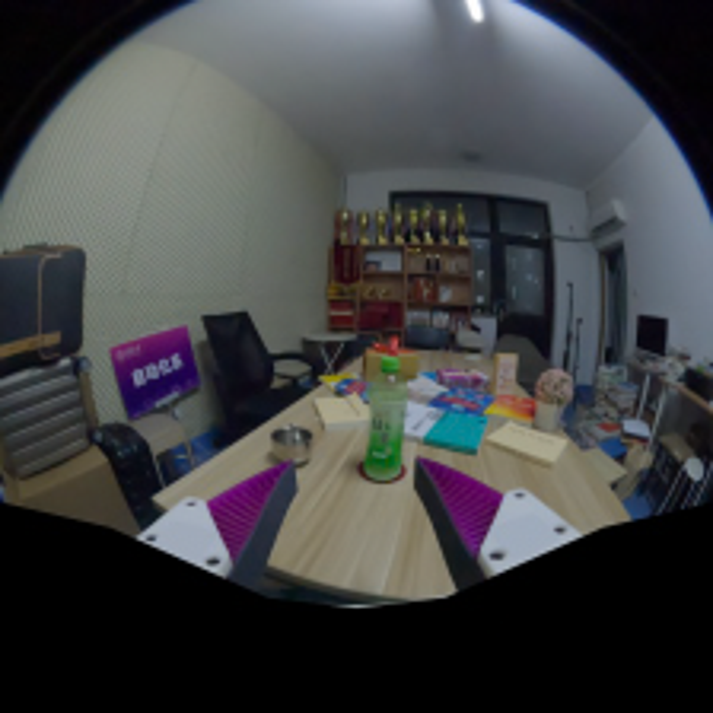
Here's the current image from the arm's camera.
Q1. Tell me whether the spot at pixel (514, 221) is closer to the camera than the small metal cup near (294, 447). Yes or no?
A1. no

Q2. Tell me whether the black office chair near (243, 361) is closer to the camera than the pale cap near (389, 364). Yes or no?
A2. no

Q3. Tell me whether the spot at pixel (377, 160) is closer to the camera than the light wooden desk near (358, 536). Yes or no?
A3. no

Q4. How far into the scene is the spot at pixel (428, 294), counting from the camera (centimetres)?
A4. approx. 326.2 cm

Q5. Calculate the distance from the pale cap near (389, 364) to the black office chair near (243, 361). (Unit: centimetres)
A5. approx. 144.2 cm

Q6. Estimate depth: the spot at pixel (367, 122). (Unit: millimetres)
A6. approx. 2049 mm

